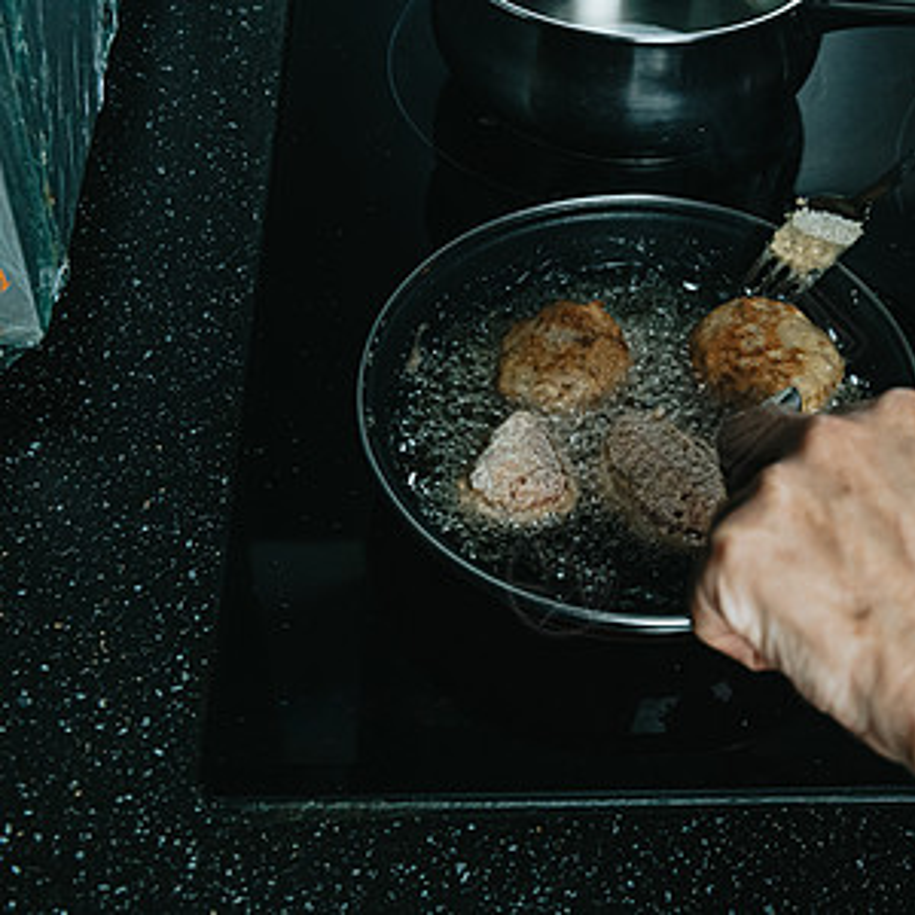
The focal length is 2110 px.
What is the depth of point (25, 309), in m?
0.904
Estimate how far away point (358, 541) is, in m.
0.892
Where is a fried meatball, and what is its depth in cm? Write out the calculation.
Position in the image: (764, 355)
Edges: (690, 340), (843, 370)
Size in pixels = sqrt((843 - 690)^2 + (370 - 340)^2) = 156 px
Actual size ≈ 6.9 cm
Distance = focal length * actual size / size in pixels = 2110 * 6.9 / 156 = 93.3 cm
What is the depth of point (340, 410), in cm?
93.5
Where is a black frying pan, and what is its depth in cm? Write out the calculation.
Position in the image: (657, 318)
Edges: (394, 507), (846, 269)
Size in pixels = sqrt((846 - 394)^2 + (507 - 269)^2) = 511 px
Actual size ≈ 22.8 cm
Distance = focal length * actual size / size in pixels = 2110 * 22.8 / 511 = 94.1 cm
